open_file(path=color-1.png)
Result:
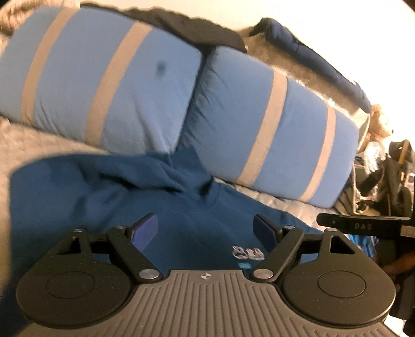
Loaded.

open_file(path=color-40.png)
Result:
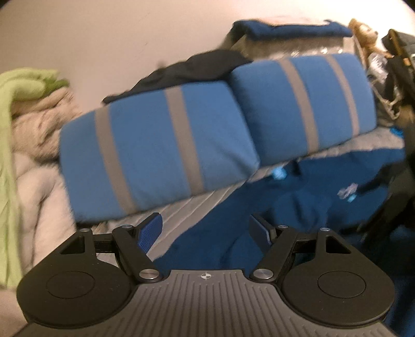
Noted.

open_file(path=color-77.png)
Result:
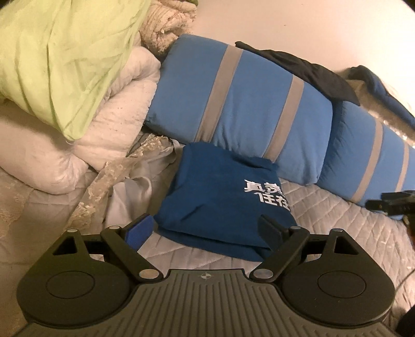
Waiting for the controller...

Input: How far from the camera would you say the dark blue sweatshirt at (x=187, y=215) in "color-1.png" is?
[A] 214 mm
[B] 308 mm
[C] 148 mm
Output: B
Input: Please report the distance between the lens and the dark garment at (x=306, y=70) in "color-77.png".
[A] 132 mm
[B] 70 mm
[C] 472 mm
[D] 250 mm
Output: C
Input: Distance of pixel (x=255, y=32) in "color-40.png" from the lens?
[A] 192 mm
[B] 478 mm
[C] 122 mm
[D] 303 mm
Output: B
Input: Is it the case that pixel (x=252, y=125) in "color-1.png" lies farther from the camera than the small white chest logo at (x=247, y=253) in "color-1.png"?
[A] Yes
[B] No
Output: A
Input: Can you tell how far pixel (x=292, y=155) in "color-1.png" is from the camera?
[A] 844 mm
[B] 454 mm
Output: B
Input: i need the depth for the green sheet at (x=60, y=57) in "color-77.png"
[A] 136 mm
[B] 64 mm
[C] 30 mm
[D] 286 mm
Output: A
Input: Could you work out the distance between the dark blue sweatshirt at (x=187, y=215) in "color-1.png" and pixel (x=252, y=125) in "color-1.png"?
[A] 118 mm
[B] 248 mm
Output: B
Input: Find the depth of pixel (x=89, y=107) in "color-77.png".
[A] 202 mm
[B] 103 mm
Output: A
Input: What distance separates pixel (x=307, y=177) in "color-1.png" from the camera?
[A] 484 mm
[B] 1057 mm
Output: A
